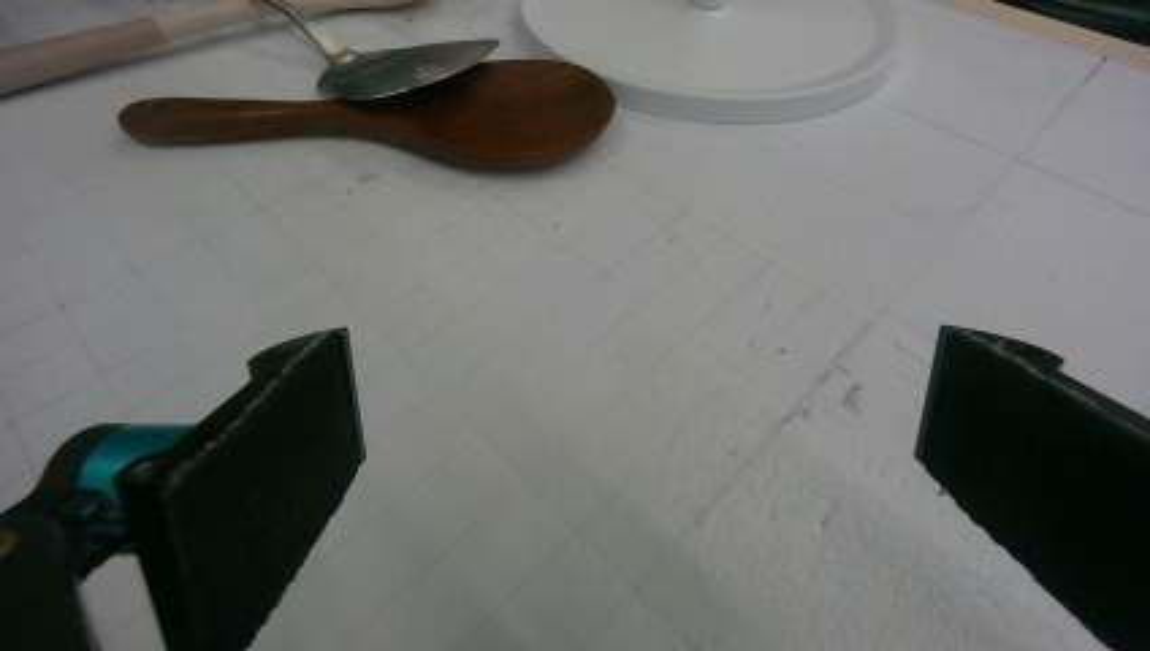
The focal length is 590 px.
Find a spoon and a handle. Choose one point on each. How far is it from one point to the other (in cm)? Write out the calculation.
Spoon: pixel (513, 115), depth ~ 25.6 cm
Handle: pixel (36, 61), depth ~ 27.5 cm
Difference across the image ~ 22.8 cm
Depth difference = 27.5 - 25.6 = 1.9 cm
Total distance = sqrt(difference across the image**2 + depth difference**2) = sqrt(22.8**2 + 1.9**2) = 22.9 cm
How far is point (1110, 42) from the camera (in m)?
0.324
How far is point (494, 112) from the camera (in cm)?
25.6
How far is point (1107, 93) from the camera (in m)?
0.290
